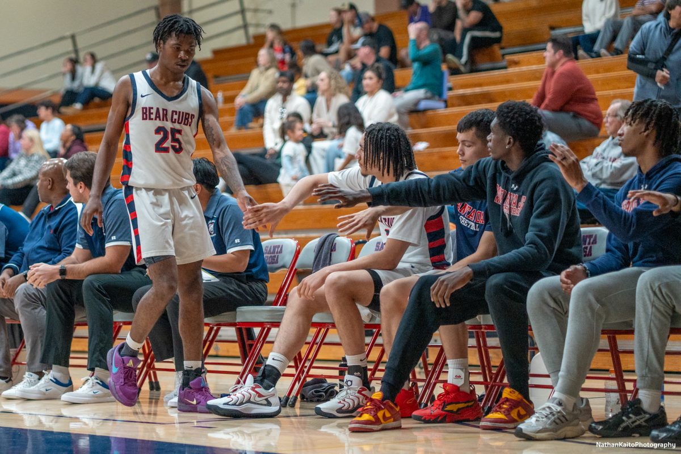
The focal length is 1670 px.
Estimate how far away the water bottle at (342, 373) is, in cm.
872.3
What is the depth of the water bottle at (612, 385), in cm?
702.3
